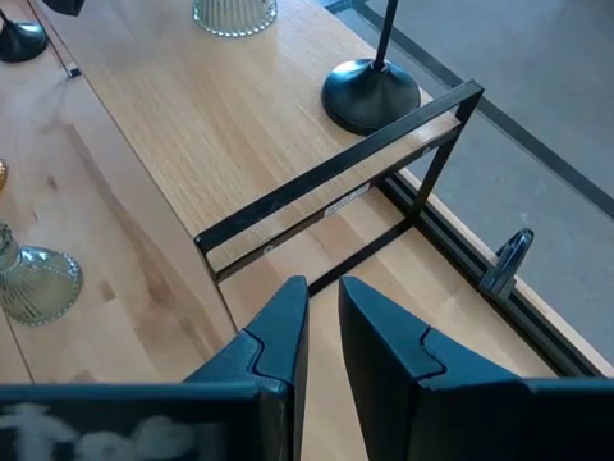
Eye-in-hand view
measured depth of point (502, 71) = 1.75 m.
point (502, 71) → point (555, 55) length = 0.27 m.
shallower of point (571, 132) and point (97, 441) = Point (97, 441).
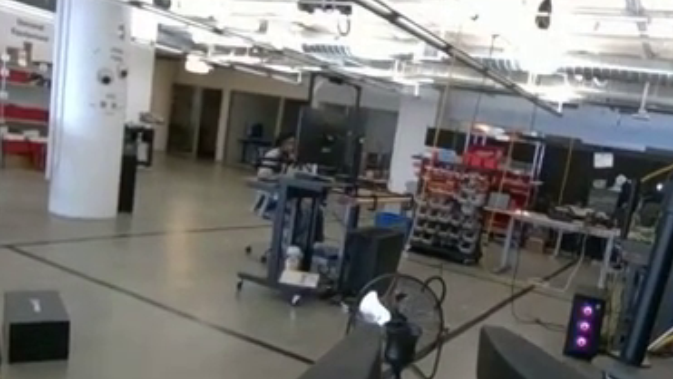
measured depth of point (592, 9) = 5.10 m.
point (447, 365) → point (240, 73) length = 3.69 m.
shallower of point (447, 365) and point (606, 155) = Point (447, 365).
